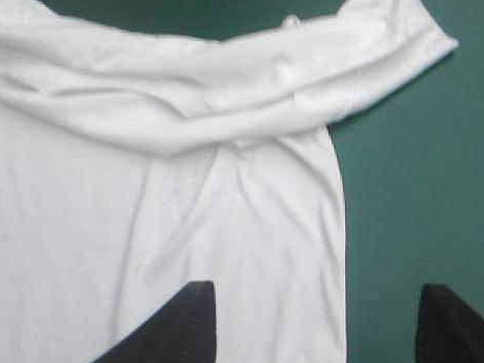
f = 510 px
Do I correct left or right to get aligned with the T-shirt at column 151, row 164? My answer: left.
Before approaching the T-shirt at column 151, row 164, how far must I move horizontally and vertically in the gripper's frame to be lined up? It's 14.3cm to the left and 7.1cm down.
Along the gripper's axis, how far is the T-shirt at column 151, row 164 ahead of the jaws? Approximately 32.8cm.
